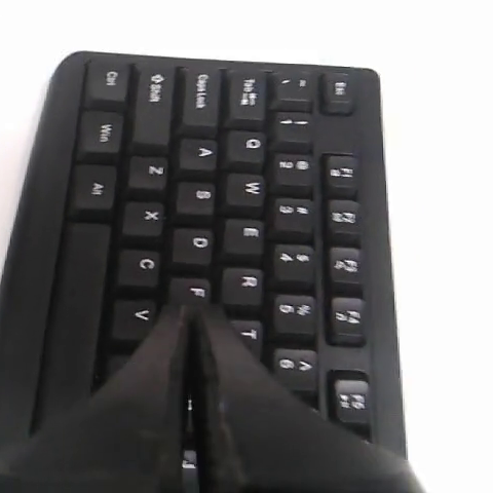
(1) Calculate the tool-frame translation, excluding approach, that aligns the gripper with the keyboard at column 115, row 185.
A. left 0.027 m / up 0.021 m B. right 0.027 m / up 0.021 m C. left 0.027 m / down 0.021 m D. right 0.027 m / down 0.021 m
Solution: A
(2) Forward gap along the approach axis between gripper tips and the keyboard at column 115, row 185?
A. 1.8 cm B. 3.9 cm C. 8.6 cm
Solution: C
